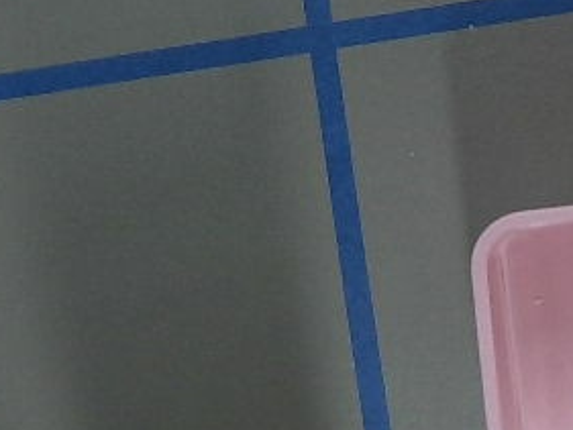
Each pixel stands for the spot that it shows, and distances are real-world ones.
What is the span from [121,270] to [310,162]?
0.276 ft

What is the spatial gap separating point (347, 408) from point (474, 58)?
142 mm

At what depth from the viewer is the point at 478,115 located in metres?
0.35

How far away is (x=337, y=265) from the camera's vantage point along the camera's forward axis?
361 mm

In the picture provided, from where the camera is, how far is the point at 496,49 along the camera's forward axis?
1.136 feet

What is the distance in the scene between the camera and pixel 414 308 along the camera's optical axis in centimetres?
35.6

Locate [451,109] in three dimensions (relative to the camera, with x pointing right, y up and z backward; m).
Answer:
(0.062, 0.040, -0.350)

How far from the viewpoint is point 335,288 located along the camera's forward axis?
1.187 ft

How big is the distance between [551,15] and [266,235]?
0.14 meters

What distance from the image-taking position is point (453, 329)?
35.4 cm

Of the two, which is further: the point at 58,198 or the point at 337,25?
the point at 58,198

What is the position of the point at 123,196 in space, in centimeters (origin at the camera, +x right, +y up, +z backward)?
(-6.2, 0.7, -37.6)

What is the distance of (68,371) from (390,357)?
125 millimetres

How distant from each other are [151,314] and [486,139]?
14.5 cm

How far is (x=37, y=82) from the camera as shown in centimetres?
38.0

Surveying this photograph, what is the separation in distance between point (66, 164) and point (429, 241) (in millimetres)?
143

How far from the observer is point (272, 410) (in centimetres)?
36.9

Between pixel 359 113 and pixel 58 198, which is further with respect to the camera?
pixel 58 198

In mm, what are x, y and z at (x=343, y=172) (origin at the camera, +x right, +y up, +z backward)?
(22, 16, -360)

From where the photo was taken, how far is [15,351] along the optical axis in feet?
1.27

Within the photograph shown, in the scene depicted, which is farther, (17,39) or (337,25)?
(17,39)
